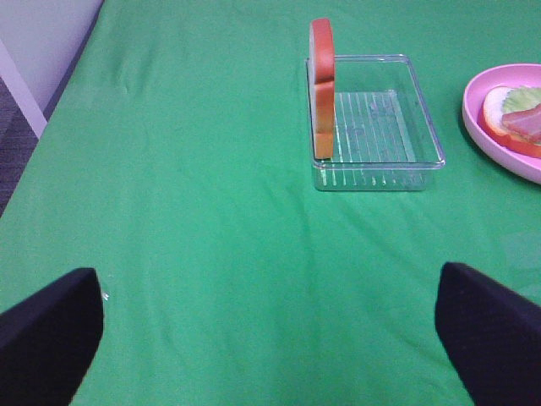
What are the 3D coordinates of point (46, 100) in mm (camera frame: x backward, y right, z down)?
(-584, -309, -117)

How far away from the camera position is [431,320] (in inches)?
14.43

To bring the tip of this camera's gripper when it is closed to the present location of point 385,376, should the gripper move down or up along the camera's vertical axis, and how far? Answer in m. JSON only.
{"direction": "down", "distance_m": 0.122}

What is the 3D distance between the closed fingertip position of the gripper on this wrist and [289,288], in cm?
27.4

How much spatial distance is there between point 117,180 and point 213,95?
0.18m

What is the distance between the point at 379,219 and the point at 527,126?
0.667ft

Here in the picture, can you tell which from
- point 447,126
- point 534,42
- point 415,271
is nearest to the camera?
point 415,271

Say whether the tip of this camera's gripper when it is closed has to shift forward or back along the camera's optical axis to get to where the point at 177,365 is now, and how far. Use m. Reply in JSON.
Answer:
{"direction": "forward", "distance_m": 0.224}

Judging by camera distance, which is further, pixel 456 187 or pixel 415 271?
pixel 456 187

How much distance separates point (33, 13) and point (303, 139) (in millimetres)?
388

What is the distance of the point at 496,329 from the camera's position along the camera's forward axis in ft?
0.31

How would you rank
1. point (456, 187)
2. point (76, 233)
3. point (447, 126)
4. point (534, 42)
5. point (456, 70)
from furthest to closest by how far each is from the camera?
point (534, 42)
point (456, 70)
point (447, 126)
point (456, 187)
point (76, 233)

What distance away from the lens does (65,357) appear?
0.10 meters

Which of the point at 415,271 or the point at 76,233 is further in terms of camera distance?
the point at 76,233

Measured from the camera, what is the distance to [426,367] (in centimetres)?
34.2

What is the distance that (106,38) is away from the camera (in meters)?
0.66

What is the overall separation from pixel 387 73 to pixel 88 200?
0.40m

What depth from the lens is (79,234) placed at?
16.80 inches

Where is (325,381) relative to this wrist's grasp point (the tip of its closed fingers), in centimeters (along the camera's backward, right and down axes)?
(-21.5, 4.5, 12.5)

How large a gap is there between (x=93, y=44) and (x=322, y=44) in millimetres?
410

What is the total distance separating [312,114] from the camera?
0.47 meters

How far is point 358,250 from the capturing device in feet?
1.35

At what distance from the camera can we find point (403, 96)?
55.3cm

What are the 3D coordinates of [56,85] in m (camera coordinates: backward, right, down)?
(-0.604, -0.305, -0.141)

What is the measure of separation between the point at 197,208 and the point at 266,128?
14.6 centimetres

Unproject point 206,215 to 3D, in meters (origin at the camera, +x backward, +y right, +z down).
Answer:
(-0.440, -0.066, 0.032)

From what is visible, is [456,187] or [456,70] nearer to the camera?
[456,187]
